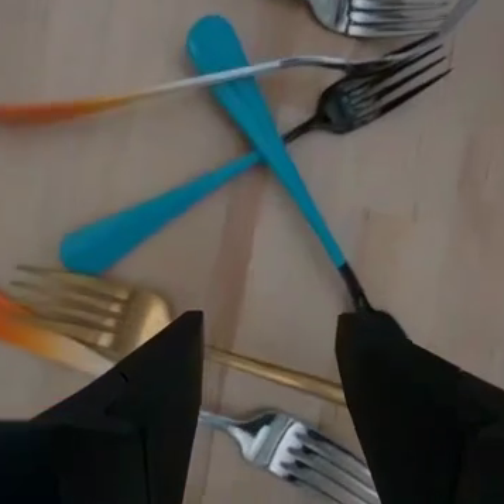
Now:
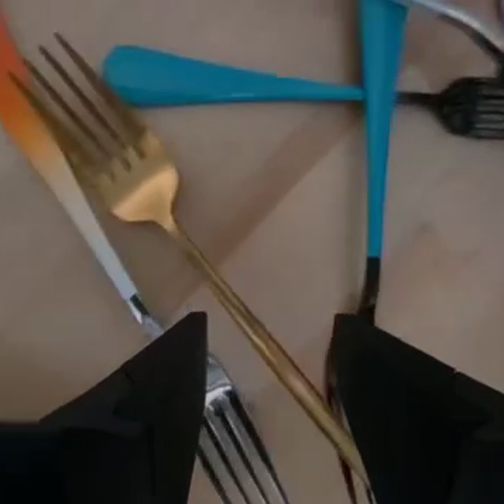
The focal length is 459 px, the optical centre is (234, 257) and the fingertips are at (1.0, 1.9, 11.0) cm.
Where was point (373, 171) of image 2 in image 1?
[301, 203]
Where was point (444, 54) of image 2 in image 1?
[300, 82]
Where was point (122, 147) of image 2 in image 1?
[107, 307]
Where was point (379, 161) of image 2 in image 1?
[300, 192]
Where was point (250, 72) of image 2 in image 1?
[168, 192]
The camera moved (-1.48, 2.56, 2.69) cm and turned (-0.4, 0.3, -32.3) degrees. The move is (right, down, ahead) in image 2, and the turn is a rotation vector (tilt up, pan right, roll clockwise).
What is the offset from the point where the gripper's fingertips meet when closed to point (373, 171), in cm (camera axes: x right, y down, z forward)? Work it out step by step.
Same point in image 1: (301, 203)
Lens distortion: small
Corrected for the turn = (301, 203) rotated by (0.4, -0.3, 32.3) degrees = (318, 243)
Parallax in y = 243 - 171 = 72 px
Pixels from centre = 243 - 257 = -14 px
Depth = (focal length * move down - pixels from centre * move ahead) / parallax = (459 * 2.56 - (-14) * 2.69) / 72 = (1175.04 - (-37.66)) / 72 = 1212.7 / 72 = 16.8 cm
Right of the camera = (x - centre x) * depth / focal length = (373 - 234) * 16.8 / 459 = 5.1 cm
Down from the camera = (y - centre y) * depth / focal length = (171 - 257) * 16.8 / 459 = -3.1 cm
Offset = (right, down, depth) - fingertips = (5.1, -3.1, 16.8) - (1.0, 1.9, 11.0) = (4.1, -5.0, 5.8) cm
If I closed now, would that point be between the fingertips? no
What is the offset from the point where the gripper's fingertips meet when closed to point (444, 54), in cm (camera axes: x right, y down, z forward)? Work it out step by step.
Same point in image 1: (300, 82)
Lens distortion: small
Corrected for the turn = (300, 82) rotated by (0.4, -0.3, 32.3) degrees = (382, 141)
Parallax in y = 141 - 54 = 87 px
Pixels from centre = 141 - 257 = -116 px
Depth = (focal length * move down - pixels from centre * move ahead) / parallax = (459 * 2.56 - (-116) * 2.69) / 87 = (1175.04 - (-312.04)) / 87 = 1487.08 / 87 = 17.1 cm
Right of the camera: about 7.9 cm
Down from the camera: about -7.7 cm
Offset = (right, down, depth) - fingertips = (7.9, -7.7, 17.1) - (1.0, 1.9, 11.0) = (6.9, -9.6, 6.1) cm
If I closed now, would that point be between the fingertips? no
